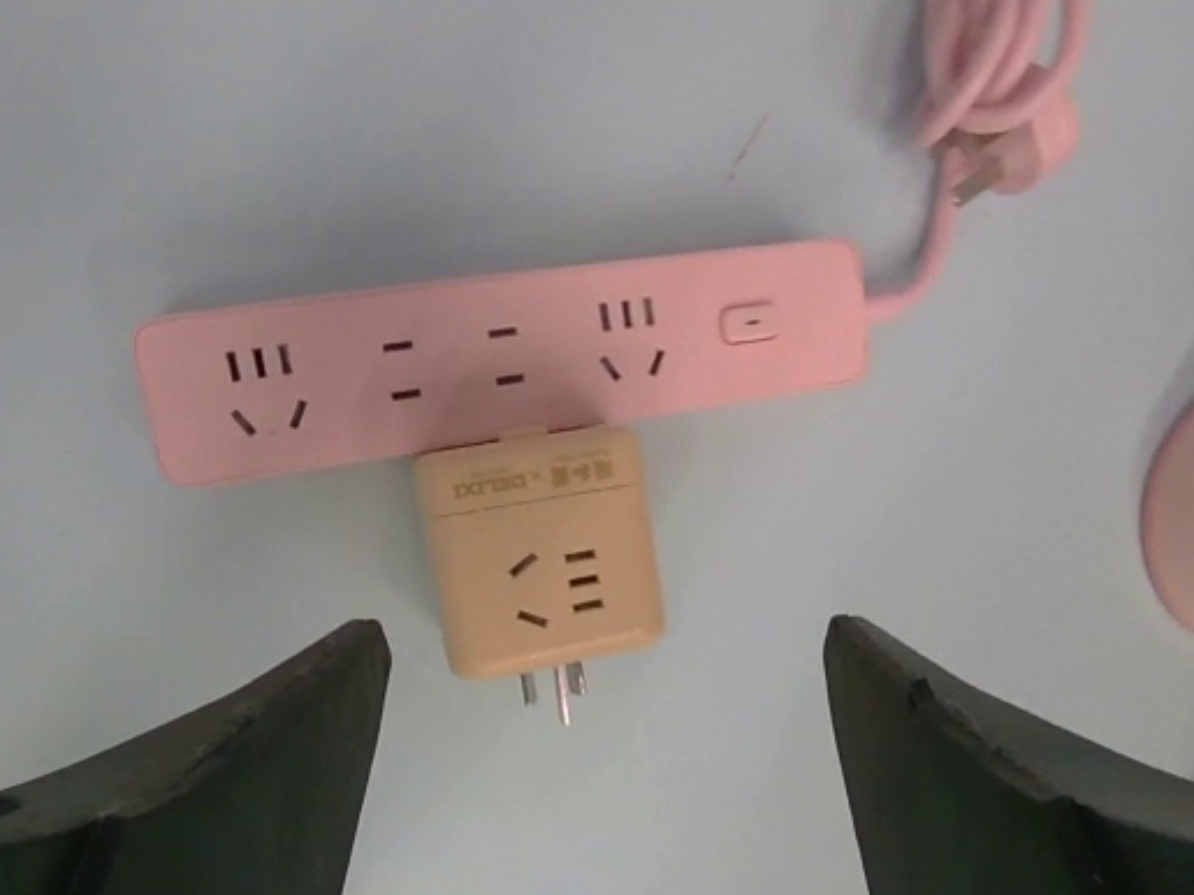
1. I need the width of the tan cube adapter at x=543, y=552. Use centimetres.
I'd estimate 5.4 cm.
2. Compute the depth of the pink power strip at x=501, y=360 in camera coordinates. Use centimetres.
24.8 cm from the camera.
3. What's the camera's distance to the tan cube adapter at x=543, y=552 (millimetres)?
It's 223 mm away.
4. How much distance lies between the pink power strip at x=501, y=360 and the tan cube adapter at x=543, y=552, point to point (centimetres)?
Roughly 5.9 cm in a straight line.
